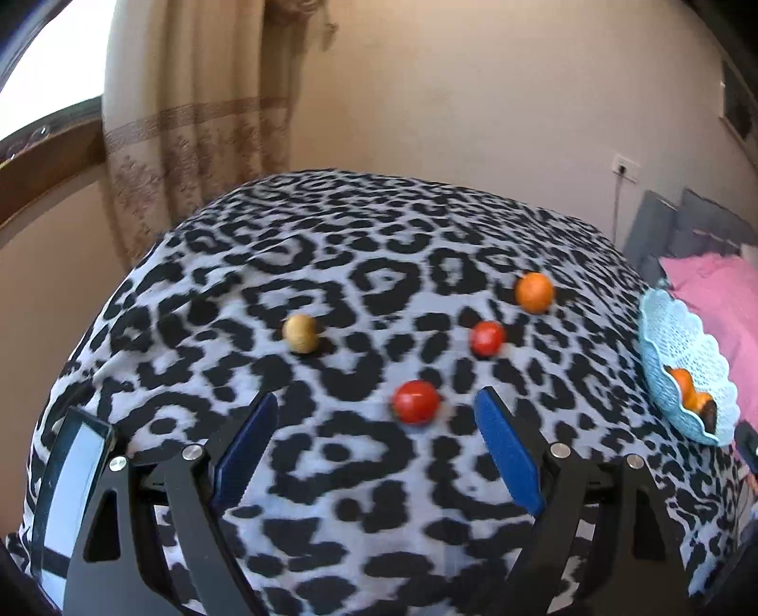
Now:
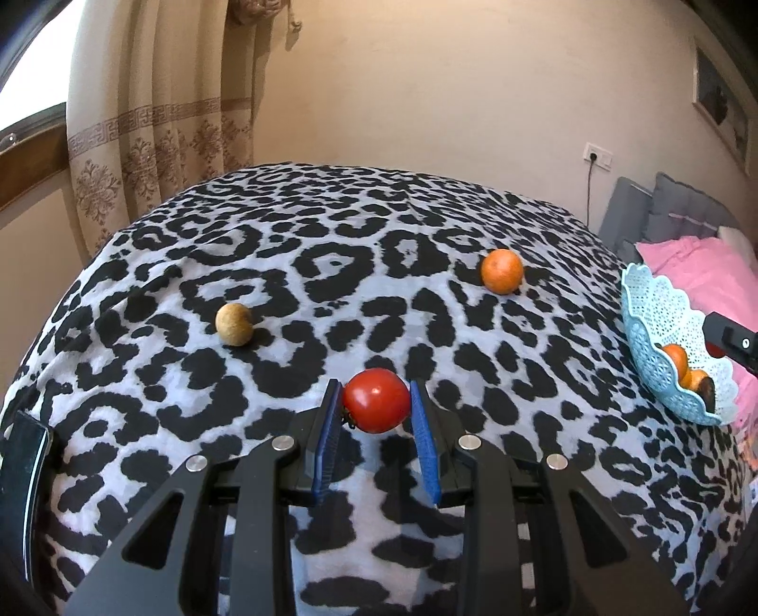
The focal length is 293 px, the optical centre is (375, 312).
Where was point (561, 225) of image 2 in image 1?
[589, 243]
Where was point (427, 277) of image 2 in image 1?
[469, 296]
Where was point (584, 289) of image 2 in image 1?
[607, 310]
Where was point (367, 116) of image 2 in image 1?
[403, 120]
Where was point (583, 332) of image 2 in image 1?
[602, 352]
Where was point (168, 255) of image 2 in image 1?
[225, 260]
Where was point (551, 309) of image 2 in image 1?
[575, 329]
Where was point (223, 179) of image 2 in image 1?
[269, 184]
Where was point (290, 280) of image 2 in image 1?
[348, 292]
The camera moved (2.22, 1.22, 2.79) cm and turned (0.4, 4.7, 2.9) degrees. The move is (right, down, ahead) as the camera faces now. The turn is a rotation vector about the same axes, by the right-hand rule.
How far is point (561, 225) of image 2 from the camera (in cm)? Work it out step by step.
In image 1: (589, 243)
Lens distortion: too large to triangulate
Depth ≈ 42.8 cm
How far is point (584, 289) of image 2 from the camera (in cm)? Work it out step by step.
In image 1: (607, 310)
Lens distortion: too large to triangulate
Depth ≈ 27.9 cm
